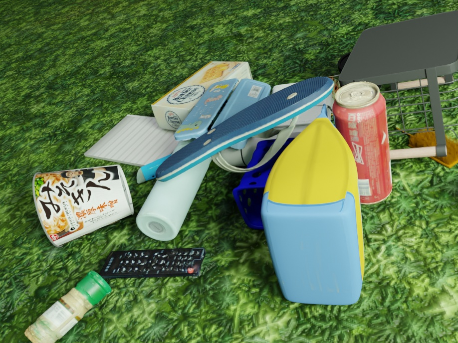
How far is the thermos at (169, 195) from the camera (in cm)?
74.5
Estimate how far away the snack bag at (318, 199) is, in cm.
56.6
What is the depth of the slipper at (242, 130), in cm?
65.8
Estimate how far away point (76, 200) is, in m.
0.675
